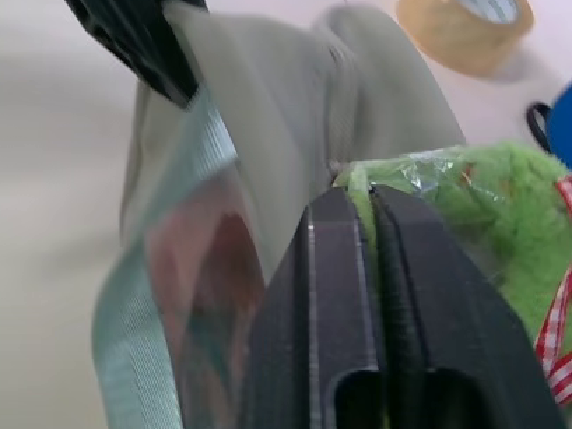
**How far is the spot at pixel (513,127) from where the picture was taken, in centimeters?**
Roughly 42.0 cm.

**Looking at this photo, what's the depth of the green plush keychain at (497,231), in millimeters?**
108 mm from the camera.

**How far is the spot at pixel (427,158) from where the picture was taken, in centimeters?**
11.1 cm or so.

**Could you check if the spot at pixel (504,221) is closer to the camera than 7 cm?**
no

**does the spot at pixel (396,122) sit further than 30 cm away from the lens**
no

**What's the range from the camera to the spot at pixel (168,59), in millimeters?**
The spot at pixel (168,59) sits about 165 mm away.

